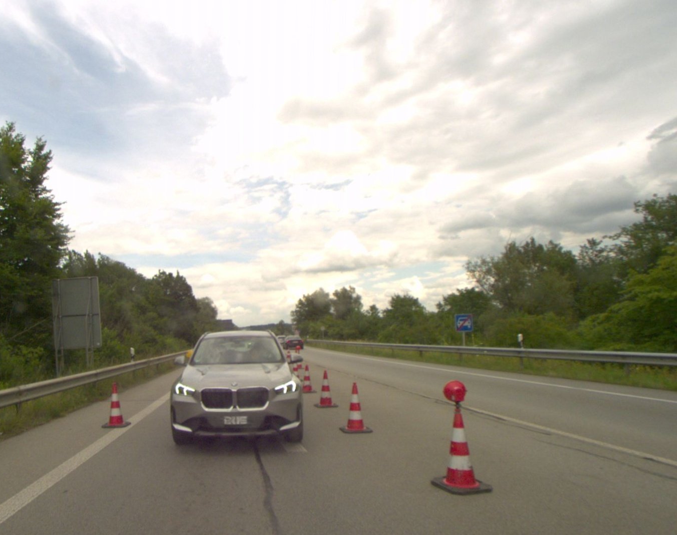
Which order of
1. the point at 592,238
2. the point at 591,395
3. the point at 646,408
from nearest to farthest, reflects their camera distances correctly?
the point at 646,408 → the point at 591,395 → the point at 592,238

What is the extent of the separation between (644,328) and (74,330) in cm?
2089

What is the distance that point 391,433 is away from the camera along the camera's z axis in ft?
24.9

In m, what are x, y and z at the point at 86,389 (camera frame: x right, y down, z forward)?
(-6.56, 3.09, 10.48)

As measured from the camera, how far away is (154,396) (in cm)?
1156

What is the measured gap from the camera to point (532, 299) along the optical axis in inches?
1882

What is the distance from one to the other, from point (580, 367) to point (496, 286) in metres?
35.1

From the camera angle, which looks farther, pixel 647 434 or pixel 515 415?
pixel 515 415

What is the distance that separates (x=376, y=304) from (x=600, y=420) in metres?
74.4

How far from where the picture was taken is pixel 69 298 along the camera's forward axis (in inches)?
549

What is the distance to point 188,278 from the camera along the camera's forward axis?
162ft

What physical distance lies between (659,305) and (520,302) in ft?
103

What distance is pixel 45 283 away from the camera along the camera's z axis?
13.3 metres

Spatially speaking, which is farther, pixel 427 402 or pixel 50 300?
pixel 50 300

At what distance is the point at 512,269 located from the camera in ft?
163

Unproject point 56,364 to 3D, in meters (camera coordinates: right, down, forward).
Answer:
(-10.27, 3.41, 14.55)

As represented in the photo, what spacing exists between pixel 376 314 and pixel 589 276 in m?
29.2

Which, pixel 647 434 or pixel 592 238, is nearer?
pixel 647 434

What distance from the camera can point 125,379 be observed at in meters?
13.8

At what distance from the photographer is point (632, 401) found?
11017 millimetres

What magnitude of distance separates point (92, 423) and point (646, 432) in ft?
31.0

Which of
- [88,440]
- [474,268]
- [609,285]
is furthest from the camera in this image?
[609,285]

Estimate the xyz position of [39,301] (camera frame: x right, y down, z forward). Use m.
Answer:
(-10.16, 1.00, 13.68)
